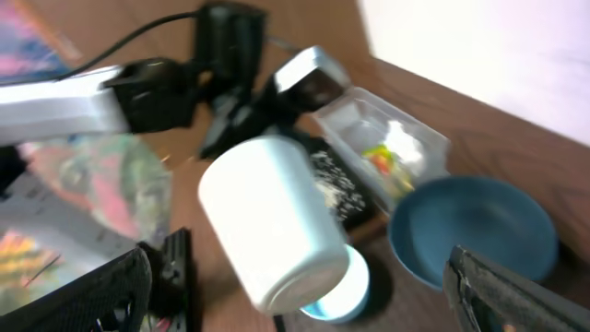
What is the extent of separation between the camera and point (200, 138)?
3.291 feet

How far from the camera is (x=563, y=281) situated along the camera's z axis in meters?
0.369

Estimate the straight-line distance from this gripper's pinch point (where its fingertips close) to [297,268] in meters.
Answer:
0.051

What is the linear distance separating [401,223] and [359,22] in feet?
2.417

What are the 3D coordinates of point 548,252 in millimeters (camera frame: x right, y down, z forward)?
(310, 106, 359)

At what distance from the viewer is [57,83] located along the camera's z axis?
28.5cm

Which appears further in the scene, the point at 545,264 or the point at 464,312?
the point at 545,264

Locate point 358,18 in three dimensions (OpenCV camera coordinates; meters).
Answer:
(0.213, -0.470, 0.961)

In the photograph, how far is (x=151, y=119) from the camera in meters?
0.295

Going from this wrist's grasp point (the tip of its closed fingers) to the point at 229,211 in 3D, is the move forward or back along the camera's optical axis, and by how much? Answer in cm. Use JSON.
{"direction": "forward", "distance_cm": 7.4}

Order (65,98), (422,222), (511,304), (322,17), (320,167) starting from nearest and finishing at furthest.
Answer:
(511,304) → (65,98) → (422,222) → (320,167) → (322,17)

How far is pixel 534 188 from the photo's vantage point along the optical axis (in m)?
0.472

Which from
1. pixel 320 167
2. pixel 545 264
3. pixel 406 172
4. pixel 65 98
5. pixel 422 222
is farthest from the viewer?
pixel 320 167

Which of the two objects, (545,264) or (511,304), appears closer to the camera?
(511,304)

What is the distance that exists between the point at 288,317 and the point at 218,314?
0.140m

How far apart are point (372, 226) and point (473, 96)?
40.4 cm

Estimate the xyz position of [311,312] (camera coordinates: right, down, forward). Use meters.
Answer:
(0.028, 0.219, 0.442)

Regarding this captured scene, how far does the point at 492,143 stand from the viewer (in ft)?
1.864

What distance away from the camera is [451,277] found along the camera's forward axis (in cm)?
9.3

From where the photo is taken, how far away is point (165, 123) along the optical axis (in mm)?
299

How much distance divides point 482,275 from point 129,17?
93.6cm

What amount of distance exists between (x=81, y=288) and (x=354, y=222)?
516mm

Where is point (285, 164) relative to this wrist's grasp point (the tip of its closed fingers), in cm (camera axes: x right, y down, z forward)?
(-0.4, -3.5, 8.1)

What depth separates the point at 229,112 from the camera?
0.235 meters

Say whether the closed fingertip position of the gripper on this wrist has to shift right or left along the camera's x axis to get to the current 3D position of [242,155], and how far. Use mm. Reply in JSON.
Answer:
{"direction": "left", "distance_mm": 29}

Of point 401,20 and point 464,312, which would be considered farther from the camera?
point 401,20

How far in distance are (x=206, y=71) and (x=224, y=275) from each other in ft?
1.432
